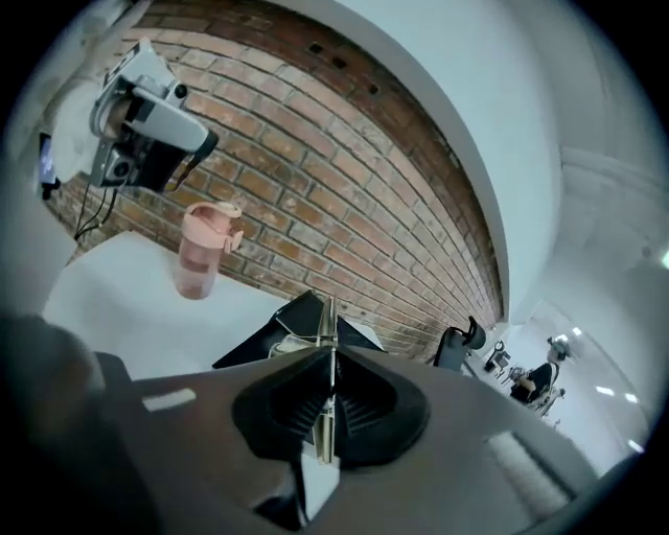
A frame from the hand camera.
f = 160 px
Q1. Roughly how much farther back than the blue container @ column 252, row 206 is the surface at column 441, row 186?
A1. This image doesn't seem to have a blue container in it.

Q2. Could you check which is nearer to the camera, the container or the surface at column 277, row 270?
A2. the container

